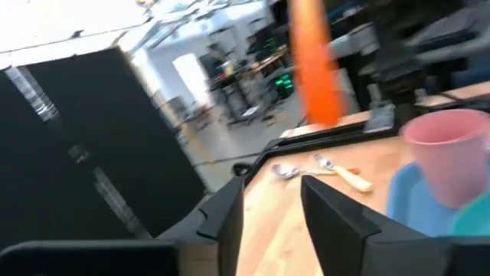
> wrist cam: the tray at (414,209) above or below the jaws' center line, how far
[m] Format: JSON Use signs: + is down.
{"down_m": 0.148}
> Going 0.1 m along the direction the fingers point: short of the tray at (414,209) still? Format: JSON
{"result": true}
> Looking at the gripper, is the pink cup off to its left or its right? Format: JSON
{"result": "right"}
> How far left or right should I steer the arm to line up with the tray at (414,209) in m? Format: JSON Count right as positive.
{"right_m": 0.218}
